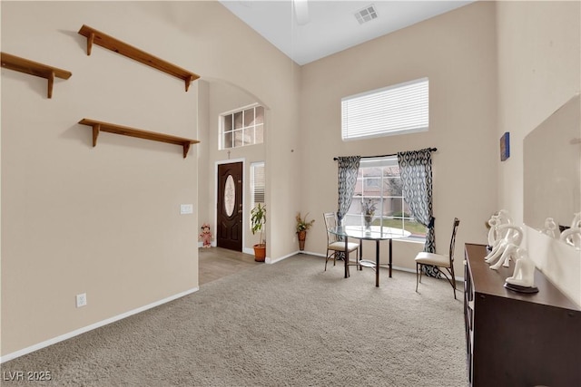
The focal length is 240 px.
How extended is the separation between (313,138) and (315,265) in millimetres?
2686

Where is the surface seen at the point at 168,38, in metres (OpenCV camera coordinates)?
(-1.55, -1.97, 3.03)

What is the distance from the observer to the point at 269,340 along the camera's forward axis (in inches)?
87.0

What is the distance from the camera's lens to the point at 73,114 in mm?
2303

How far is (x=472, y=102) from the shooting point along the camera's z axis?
3.62 metres

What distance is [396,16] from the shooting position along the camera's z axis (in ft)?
12.8

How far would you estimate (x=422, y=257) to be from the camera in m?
3.27

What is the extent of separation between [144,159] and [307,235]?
11.7ft

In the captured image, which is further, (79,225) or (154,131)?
(154,131)

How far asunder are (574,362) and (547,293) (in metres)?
0.32

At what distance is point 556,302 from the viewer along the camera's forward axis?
118cm

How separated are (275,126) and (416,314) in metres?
3.80

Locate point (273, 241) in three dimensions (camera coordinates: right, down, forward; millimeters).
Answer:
(-328, 939, 4660)

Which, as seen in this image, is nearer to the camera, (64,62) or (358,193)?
(64,62)

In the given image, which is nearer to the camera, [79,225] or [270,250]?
[79,225]

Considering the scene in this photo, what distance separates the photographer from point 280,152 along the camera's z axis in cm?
486

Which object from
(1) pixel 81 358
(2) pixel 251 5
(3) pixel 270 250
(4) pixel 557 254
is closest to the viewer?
(4) pixel 557 254

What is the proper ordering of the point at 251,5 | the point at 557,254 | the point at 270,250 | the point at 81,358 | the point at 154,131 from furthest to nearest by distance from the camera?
the point at 270,250 → the point at 251,5 → the point at 154,131 → the point at 81,358 → the point at 557,254

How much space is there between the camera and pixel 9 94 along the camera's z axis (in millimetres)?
1957

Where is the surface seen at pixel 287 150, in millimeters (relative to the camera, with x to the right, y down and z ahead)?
(-67, -902, 5043)

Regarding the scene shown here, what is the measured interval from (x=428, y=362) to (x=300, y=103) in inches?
198

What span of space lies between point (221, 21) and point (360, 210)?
13.2 ft

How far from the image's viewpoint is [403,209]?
4289 mm
